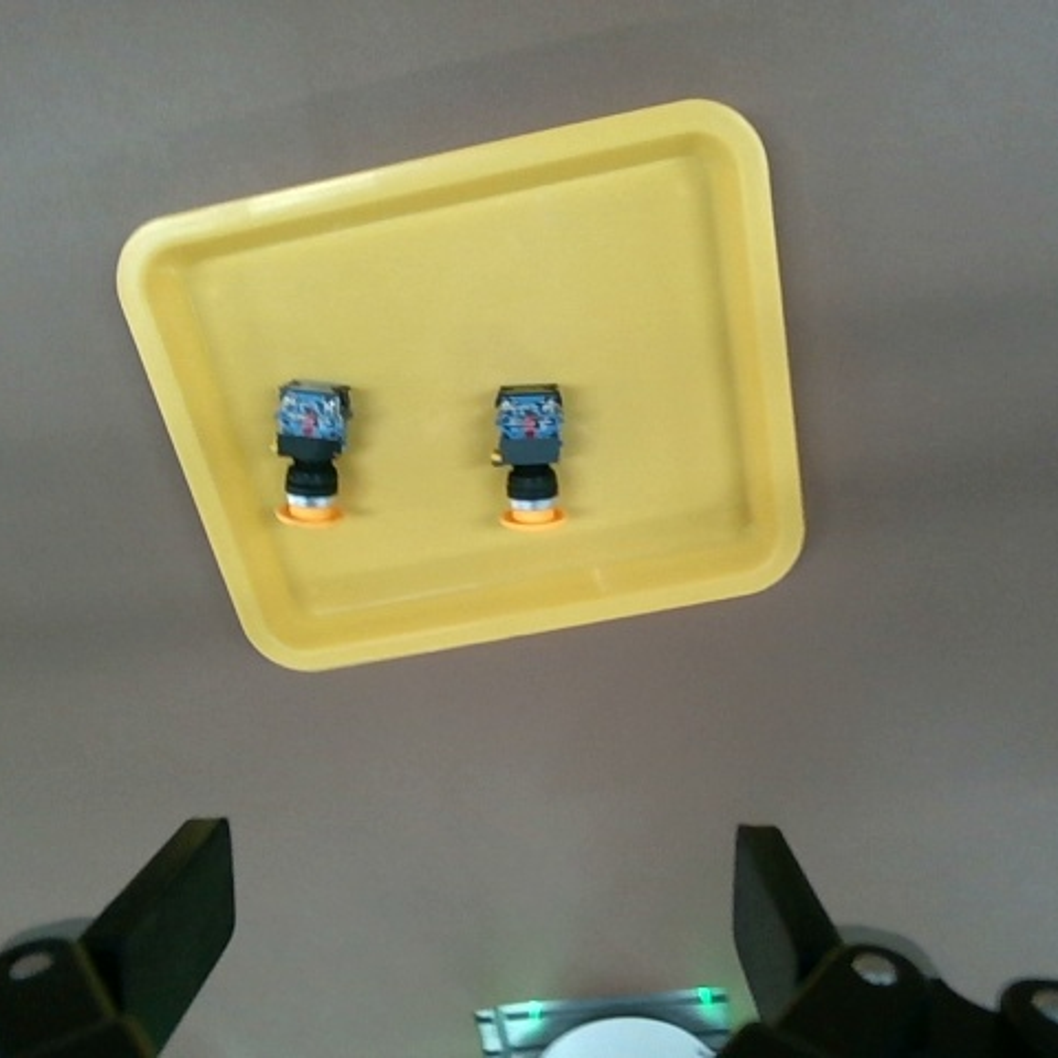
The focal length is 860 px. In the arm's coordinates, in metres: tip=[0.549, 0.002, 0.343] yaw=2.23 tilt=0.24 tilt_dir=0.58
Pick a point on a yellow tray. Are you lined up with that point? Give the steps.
Yellow tray: at (591, 258)
Spot straight below the gripper: (533, 441)
Error right in the image ≈ 0.032 m
Error up in the image ≈ 0.093 m
Image right, in the arm's axes = (cos(yaw), sin(yaw)) = (cos(2.23), sin(2.23)) = (-0.612, 0.790)
Image up, in the arm's axes = (-sin(yaw), cos(yaw)) = (-0.790, -0.612)
Move = error right × image right + error up × image up = 0.032 × (-0.612, 0.790) + 0.093 × (-0.790, -0.612) = (-0.093, -0.032) m
Target = tip + move = (0.549, 0.002) + (-0.093, -0.032) = (0.456, -0.030) m
Length of the move = √((-0.093)² + (-0.032)²) = 0.098 m
Lined up (within 0.02 m)? 0.098 ≥ 0.02, so no
